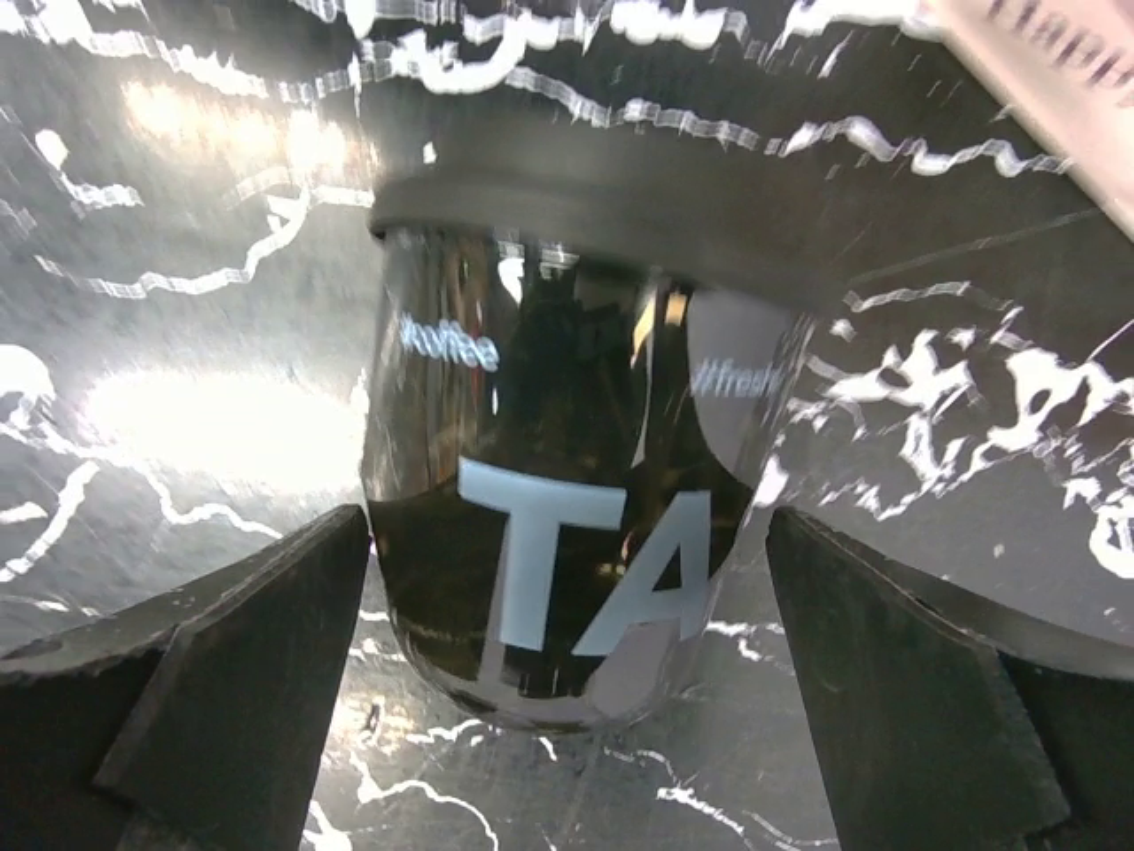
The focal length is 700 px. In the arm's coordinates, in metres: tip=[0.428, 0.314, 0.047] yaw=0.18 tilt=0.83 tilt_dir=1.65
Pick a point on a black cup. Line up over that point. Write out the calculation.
Black cup: pixel (576, 408)
Where the gripper would land: (565, 523)
Error right in the picture: about -0.003 m
Error up in the picture: about 0.025 m
Picture right, in the arm's axes = (cos(yaw), sin(yaw)) = (cos(0.18), sin(0.18)) = (0.984, 0.179)
Picture up, in the arm's axes = (-sin(yaw), cos(yaw)) = (-0.179, 0.984)
Move = error right * picture right + error up * picture up = -0.003 * (0.984, 0.179) + 0.025 * (-0.179, 0.984) = (-0.007, 0.024) m
New position = tip + move = (0.428, 0.314) + (-0.007, 0.024) = (0.421, 0.338) m
Distance to move = sqrt((-0.007)^2 + 0.024^2) = 0.025 m
Already lined up (within 0.02 m)? 0.025 >= 0.02, so no
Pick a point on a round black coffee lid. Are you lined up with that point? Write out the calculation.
Round black coffee lid: pixel (683, 204)
Where the gripper would land: (565, 523)
Error right in the picture: about 0.034 m
Error up in the picture: about 0.077 m
Picture right, in the arm's axes = (cos(yaw), sin(yaw)) = (cos(0.18), sin(0.18)) = (0.984, 0.179)
Picture up, in the arm's axes = (-sin(yaw), cos(yaw)) = (-0.179, 0.984)
Move = error right * picture right + error up * picture up = 0.034 * (0.984, 0.179) + 0.077 * (-0.179, 0.984) = (0.020, 0.082) m
New position = tip + move = (0.428, 0.314) + (0.020, 0.082) = (0.448, 0.396) m
Distance to move = sqrt(0.020^2 + 0.082^2) = 0.084 m
Lined up (within 0.02 m)? 0.084 >= 0.02, so no
